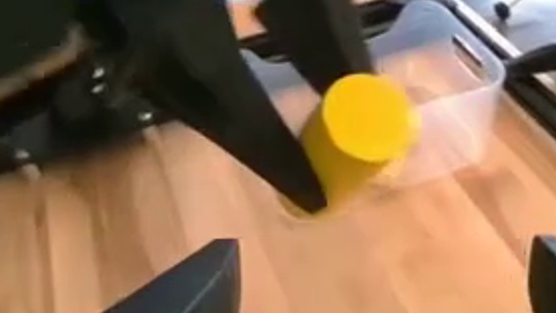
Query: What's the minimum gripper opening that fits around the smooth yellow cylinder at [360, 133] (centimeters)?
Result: 3.8 cm
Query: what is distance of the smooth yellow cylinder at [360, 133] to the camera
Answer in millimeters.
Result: 203 mm
